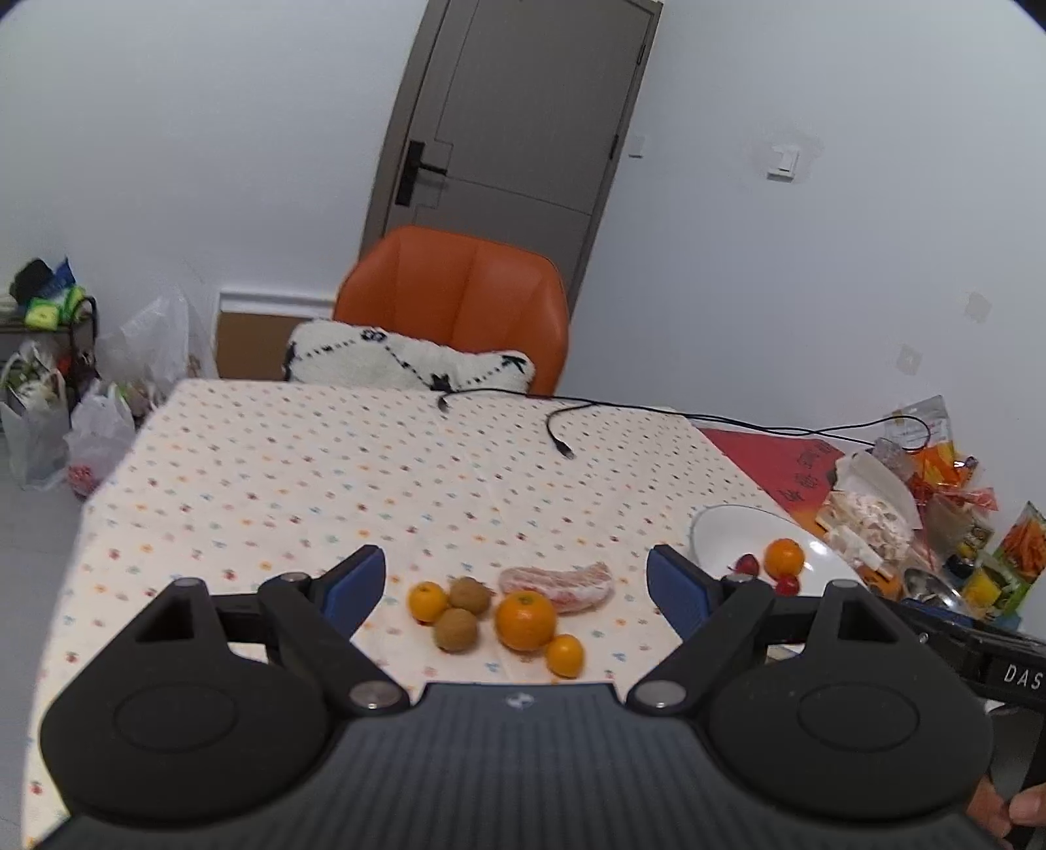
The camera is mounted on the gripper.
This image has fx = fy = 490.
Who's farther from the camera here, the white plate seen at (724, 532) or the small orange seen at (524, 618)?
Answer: the white plate
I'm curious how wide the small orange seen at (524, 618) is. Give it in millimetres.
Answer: 36 millimetres
